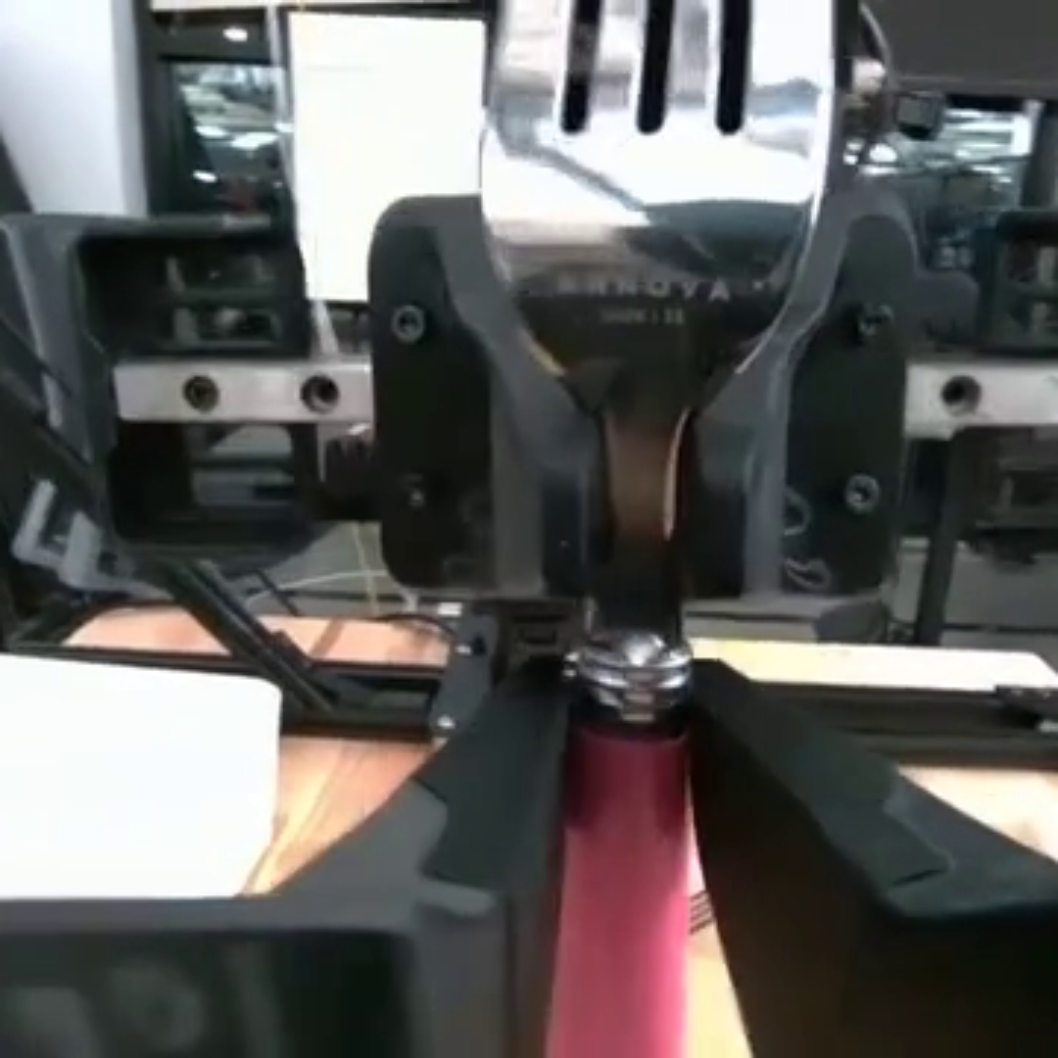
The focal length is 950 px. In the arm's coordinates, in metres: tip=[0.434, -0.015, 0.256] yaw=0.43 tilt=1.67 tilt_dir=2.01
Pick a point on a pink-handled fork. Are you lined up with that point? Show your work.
Pink-handled fork: pixel (615, 839)
Where the gripper would land, going straight down: (638, 690)
Gap right in the image ≈ -0.003 m
Gap up in the image ≈ -0.013 m
Image right, in the arm's axes = (cos(yaw), sin(yaw)) = (cos(0.43), sin(0.43)) = (0.909, 0.417)
Image up, in the arm's axes = (-sin(yaw), cos(yaw)) = (-0.417, 0.909)
Move = gap right × image right + gap up × image up = -0.003 × (0.909, 0.417) + (-0.013) × (-0.417, 0.909) = (0.003, -0.013) m
Target = tip + move = (0.434, -0.015) + (0.003, -0.013) = (0.437, -0.028) m
Distance to move = √(0.003² + (-0.013)²) = 0.013 m
Lined up (within 0.02 m)? 0.013 < 0.02, so yes
